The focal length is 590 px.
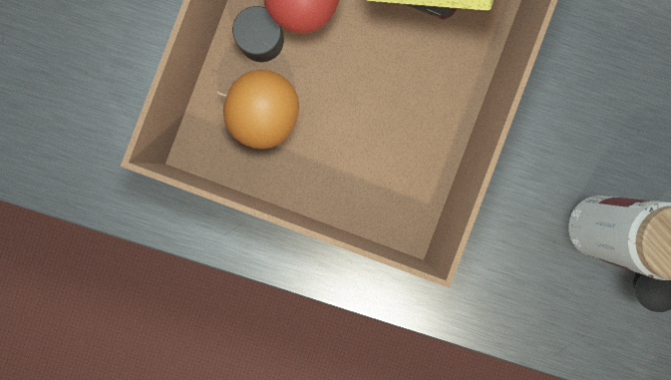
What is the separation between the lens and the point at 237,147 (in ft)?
2.044

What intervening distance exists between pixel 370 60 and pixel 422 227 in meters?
0.186

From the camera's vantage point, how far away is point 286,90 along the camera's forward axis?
561 millimetres

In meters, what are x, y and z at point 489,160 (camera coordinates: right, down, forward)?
(0.136, -0.026, 0.518)

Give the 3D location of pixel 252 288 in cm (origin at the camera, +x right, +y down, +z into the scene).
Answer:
(-20.8, 24.7, 150.0)

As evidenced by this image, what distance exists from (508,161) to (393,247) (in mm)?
156

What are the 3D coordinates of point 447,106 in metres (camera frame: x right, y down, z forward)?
(0.119, -0.089, 0.625)

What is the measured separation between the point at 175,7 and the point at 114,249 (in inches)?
39.75

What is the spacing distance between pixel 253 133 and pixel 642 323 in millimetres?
466

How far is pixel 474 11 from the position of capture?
0.622 metres

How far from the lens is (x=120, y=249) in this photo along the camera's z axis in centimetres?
149.1

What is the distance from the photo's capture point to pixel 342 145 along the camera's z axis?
2.050 ft

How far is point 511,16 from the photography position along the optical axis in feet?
2.045

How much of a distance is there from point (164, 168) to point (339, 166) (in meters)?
0.177

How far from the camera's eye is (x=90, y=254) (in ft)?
4.888

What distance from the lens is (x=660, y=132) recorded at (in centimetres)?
63.4

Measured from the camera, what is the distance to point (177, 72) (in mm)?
544
